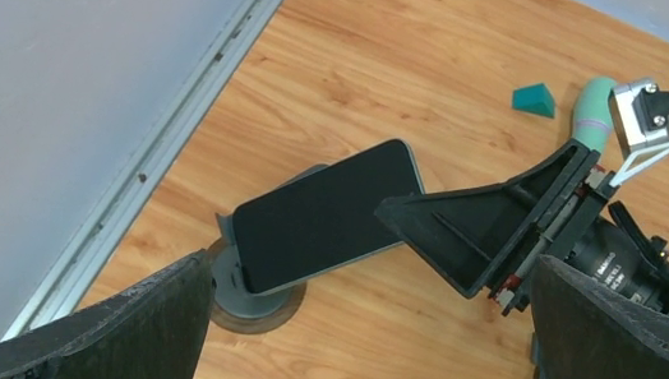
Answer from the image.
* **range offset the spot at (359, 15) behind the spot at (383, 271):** 12.5 cm
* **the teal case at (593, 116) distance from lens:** 55.4 cm
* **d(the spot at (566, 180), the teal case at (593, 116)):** 33.0 cm
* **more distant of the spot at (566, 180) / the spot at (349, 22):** the spot at (349, 22)
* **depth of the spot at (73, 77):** 43.0 cm
